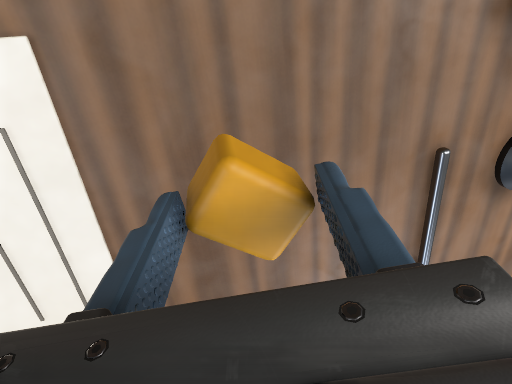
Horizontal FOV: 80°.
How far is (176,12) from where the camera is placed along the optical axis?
228mm

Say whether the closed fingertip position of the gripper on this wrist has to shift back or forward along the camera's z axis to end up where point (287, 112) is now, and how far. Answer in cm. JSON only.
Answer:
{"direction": "forward", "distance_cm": 13.1}

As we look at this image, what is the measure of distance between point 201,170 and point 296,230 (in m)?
0.052

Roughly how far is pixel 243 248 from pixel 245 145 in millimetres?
49

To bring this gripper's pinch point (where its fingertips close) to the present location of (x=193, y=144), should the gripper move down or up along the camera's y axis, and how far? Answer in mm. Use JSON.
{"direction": "up", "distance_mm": 44}

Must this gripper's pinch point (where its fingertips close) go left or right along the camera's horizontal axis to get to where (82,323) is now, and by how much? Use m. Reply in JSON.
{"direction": "left", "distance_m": 0.035}

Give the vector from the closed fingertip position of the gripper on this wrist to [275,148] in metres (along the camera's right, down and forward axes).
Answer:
(0.022, -0.043, 0.144)

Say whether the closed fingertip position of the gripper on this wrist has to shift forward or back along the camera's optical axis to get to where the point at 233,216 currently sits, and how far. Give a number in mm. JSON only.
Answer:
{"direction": "back", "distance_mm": 22}

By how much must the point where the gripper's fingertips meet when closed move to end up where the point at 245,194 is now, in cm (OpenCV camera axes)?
(-0.1, 0.0, -2.6)

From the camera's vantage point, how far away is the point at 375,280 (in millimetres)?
62

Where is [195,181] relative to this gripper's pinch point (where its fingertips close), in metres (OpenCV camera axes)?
(-0.025, -0.006, -0.007)

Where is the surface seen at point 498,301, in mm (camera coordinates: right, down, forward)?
(41, 19, 52)

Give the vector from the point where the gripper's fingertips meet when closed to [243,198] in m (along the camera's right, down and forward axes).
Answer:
(-0.002, 0.001, -0.025)

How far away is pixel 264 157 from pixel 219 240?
1.77 inches

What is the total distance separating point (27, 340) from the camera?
0.220 ft

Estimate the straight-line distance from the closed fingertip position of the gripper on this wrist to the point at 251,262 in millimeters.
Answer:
218

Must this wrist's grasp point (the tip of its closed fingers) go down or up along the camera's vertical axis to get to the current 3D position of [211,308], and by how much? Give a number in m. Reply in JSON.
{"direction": "down", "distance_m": 0.023}

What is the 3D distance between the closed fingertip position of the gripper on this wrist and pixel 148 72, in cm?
15.4

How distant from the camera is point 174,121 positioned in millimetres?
264

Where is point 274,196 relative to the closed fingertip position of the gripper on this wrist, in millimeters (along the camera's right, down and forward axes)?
(11, 1, -23)
